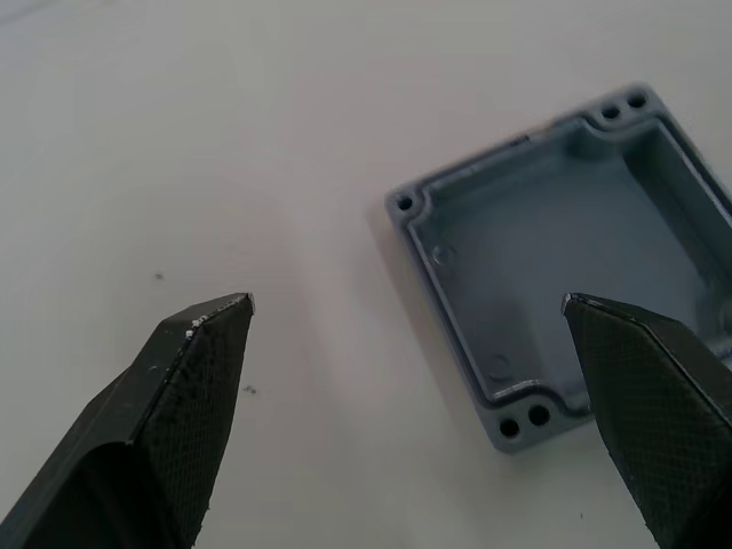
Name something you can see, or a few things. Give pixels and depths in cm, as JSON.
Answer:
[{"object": "lid", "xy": [569, 257], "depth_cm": 12.6}]

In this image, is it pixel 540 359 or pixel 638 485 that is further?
pixel 540 359

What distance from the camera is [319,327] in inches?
5.51

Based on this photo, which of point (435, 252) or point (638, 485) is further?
point (435, 252)

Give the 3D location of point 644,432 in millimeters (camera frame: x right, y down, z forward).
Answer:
(44, 25, 70)

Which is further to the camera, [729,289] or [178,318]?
[729,289]

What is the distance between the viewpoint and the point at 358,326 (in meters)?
0.138

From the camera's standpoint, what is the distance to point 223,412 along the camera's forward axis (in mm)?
79

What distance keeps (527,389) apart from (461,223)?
0.167 ft

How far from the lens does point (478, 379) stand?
114 mm

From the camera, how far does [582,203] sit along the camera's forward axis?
5.11 inches

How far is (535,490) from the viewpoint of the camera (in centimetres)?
11.0

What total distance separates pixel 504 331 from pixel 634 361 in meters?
0.051

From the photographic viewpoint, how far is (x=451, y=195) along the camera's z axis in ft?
0.439

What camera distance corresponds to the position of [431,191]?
0.130 metres

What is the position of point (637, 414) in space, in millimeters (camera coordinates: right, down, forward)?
(44, 23, 72)
